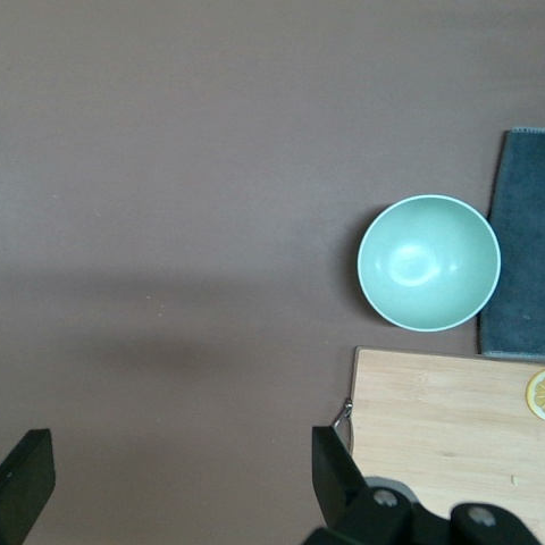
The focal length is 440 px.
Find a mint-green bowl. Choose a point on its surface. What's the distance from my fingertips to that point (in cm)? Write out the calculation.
Where the fingertips would meet: pixel (183, 434), depth ≈ 16.4 cm
Mint-green bowl: pixel (428, 266), depth ≈ 46.2 cm
Forward = object depth - fingertip depth = 46.2 - 16.4 = 29.8 cm
Right of the fingertips ≈ 23.9 cm
Down from the fingertips ≈ -6.8 cm
Distance = √(forward² + right² + down²) = √(29.8² + 23.9² + (-6.8)²) = 38.8 cm
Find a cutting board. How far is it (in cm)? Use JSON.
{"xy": [445, 426], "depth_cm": 47.0}
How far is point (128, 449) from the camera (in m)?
0.528
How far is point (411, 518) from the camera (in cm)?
9.8
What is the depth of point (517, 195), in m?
0.456
